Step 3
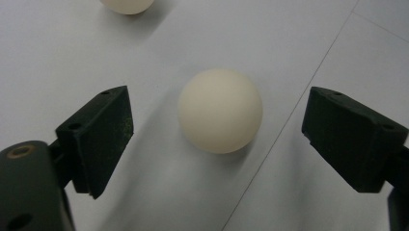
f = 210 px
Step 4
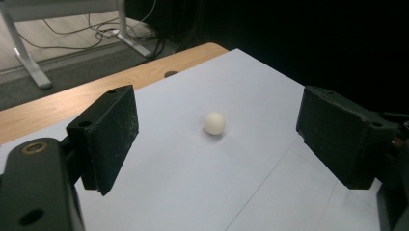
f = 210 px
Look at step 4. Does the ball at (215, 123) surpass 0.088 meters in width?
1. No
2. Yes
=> 1
